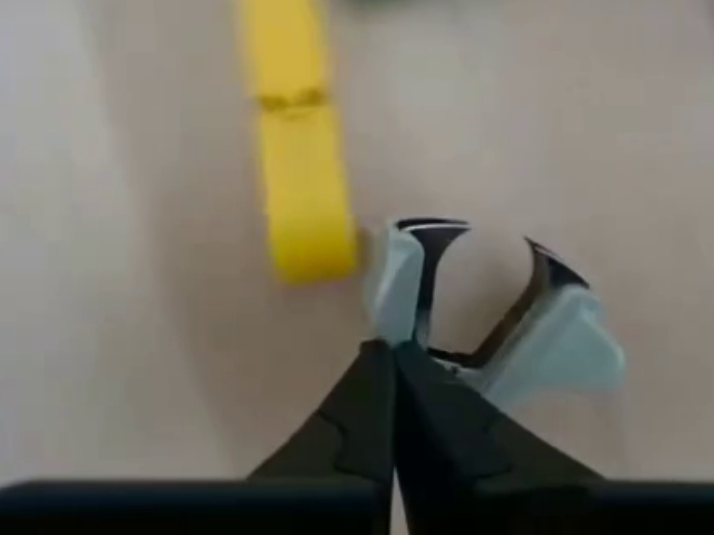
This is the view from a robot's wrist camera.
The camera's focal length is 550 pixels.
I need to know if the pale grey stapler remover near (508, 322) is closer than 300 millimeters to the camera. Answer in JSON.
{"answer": true}

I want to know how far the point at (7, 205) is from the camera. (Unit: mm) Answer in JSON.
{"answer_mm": 125}

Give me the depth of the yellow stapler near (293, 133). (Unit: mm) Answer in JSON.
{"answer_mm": 115}

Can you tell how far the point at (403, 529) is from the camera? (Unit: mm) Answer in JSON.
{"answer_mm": 133}

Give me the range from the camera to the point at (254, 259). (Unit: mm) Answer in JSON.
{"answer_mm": 129}

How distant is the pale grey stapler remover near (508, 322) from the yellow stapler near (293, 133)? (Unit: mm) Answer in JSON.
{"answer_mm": 64}

